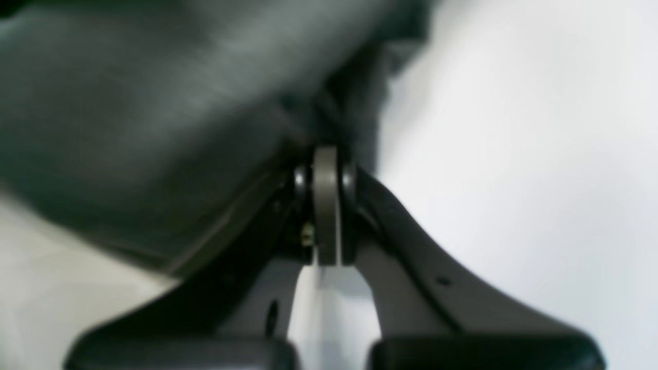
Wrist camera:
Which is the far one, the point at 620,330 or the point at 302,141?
the point at 620,330
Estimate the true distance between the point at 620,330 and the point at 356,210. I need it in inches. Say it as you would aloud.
seven inches
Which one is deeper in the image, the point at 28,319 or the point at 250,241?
the point at 28,319
